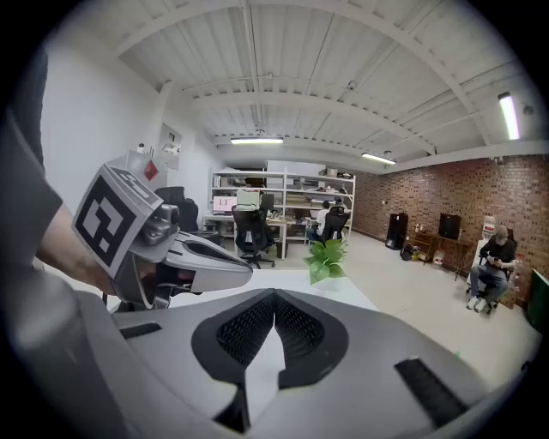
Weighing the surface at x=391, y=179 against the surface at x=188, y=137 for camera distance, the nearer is the surface at x=188, y=137.
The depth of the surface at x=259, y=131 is 7.6 ft.
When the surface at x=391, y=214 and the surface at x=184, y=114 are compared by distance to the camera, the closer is the surface at x=184, y=114.
